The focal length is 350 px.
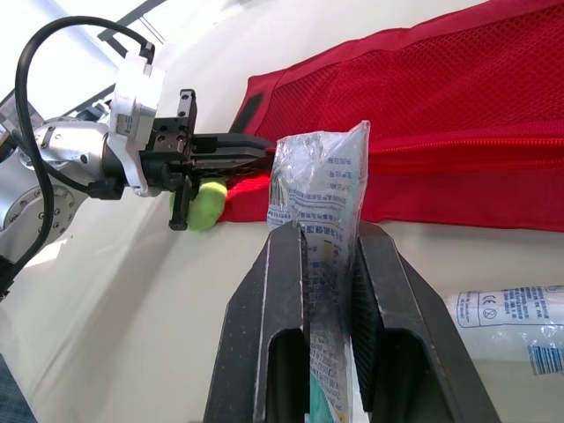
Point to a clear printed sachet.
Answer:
[319, 177]

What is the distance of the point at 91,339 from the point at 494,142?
32.9 centimetres

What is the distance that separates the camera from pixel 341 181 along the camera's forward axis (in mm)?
79

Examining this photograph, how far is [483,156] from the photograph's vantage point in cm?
16.1

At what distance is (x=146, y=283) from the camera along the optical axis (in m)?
0.29

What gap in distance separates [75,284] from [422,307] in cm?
39.3

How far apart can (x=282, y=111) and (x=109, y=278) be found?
0.745 feet

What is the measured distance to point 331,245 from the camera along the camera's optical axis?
79 millimetres

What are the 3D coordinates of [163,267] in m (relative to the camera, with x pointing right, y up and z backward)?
(-0.100, -0.045, -0.284)

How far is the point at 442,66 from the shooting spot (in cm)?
20.7

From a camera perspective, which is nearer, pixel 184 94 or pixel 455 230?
pixel 455 230

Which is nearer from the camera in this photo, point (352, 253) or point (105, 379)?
point (352, 253)

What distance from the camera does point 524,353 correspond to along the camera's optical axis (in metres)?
0.12

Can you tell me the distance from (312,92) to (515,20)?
0.13 metres

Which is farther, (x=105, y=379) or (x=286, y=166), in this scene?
(x=105, y=379)

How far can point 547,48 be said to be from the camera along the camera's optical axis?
0.567 ft

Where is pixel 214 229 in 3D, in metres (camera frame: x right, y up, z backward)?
(-0.055, -0.013, -0.270)

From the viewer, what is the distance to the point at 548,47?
0.567ft
